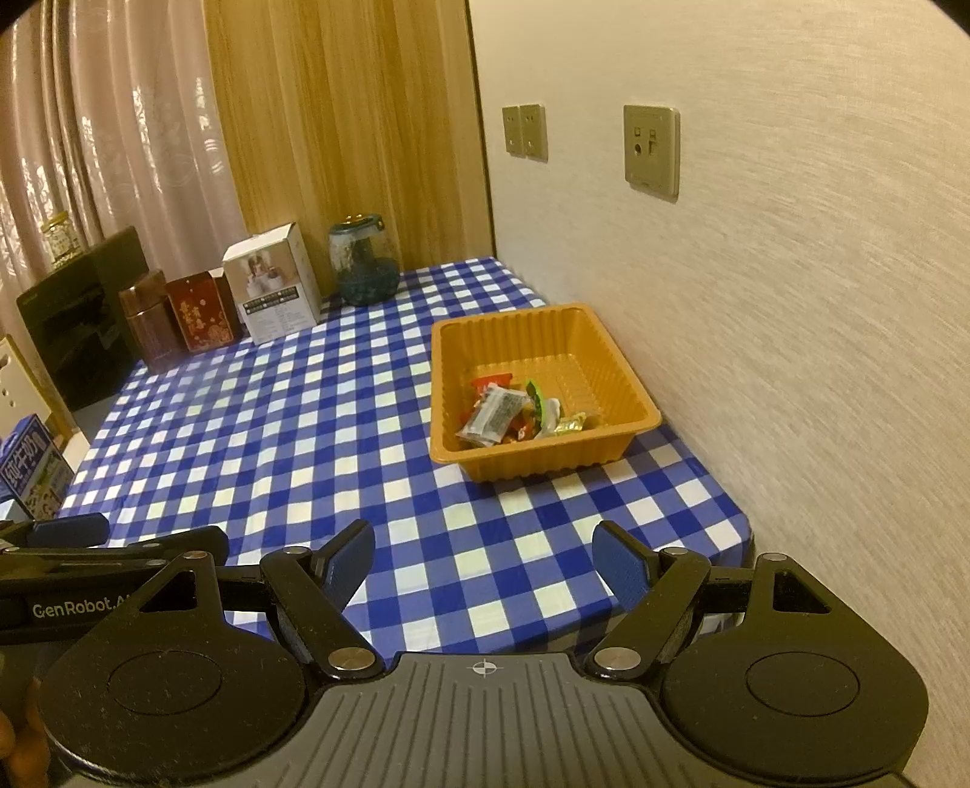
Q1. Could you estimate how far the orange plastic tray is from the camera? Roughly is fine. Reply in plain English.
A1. The range from the camera to the orange plastic tray is 616 mm.

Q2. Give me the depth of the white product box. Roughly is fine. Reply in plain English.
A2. The depth of the white product box is 709 mm.

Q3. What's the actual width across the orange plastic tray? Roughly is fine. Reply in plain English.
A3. Side to side, the width of the orange plastic tray is about 214 mm.

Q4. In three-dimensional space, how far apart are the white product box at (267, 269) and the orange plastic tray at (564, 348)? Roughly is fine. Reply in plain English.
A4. The distance from the white product box at (267, 269) to the orange plastic tray at (564, 348) is 529 mm.

